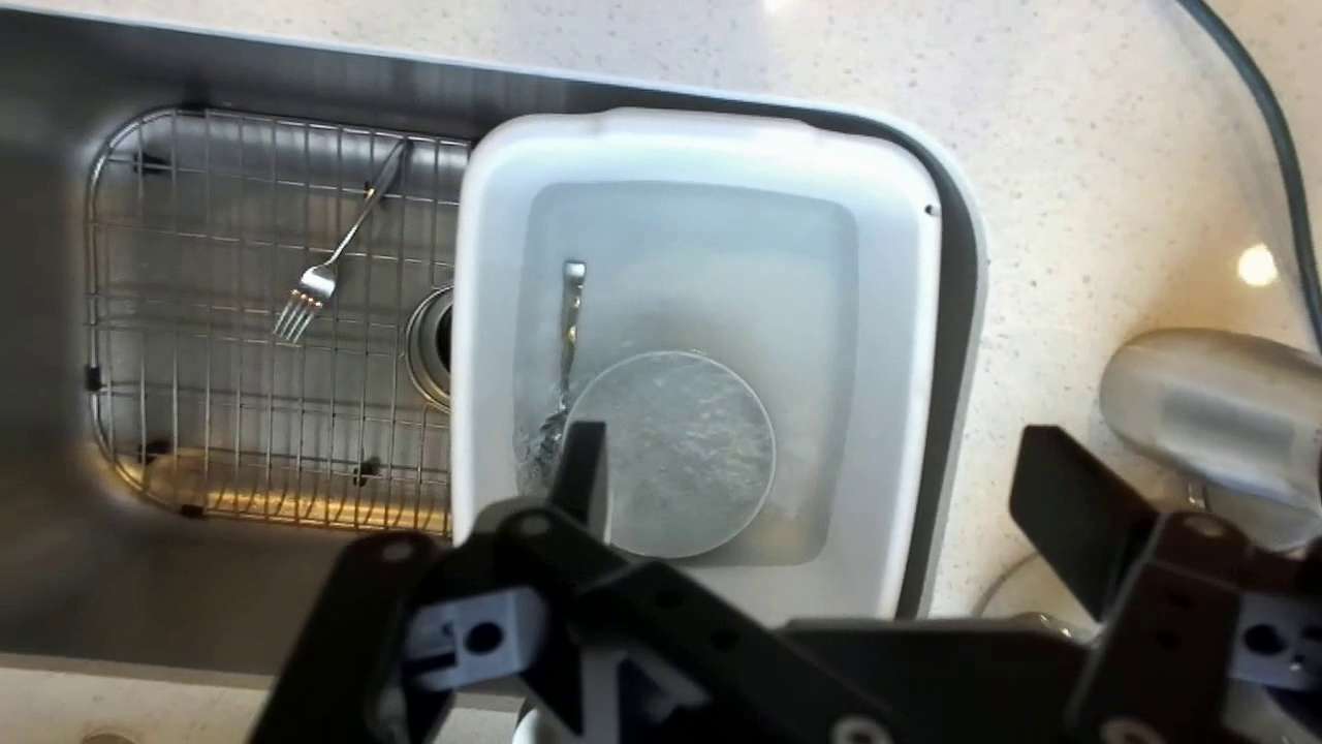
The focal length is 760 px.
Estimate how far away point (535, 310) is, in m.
0.640
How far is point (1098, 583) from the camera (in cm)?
13.1
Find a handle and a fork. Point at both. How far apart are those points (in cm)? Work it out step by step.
Handle: pixel (378, 187), depth ≈ 65.9 cm
Fork: pixel (310, 296), depth ≈ 67.2 cm
Offset in the image plane ≈ 11.4 cm
Depth offset = 67.2 - 65.9 = 1.3 cm
Distance = √(offset in the image plane² + depth offset²) = √(11.4² + 1.3²) = 11.5 cm
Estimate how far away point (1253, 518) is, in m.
0.483
